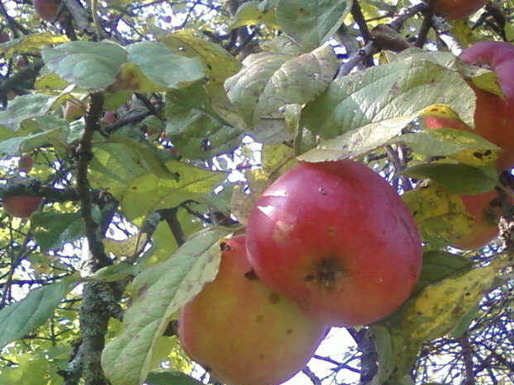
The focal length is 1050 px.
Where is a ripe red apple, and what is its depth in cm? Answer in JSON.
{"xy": [336, 241], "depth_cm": 45.0}
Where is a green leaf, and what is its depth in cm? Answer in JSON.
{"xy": [386, 96], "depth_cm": 43.4}
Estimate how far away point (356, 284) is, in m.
0.45
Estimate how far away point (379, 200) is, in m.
0.46
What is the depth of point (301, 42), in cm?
49.8
